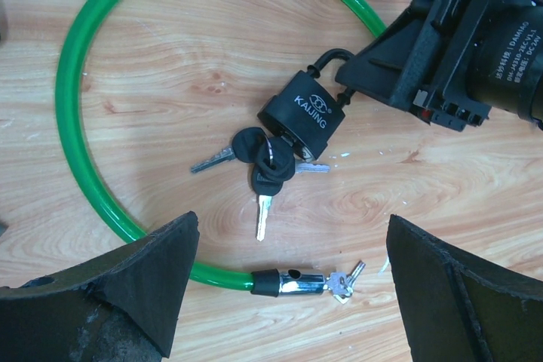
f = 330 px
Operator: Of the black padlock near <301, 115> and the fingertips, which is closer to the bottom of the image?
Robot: The fingertips.
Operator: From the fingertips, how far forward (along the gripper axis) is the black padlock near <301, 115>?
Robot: 0.110 m.
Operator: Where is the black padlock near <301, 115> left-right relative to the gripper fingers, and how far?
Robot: Right: 0.006 m.
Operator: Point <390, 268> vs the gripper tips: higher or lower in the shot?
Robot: Lower.
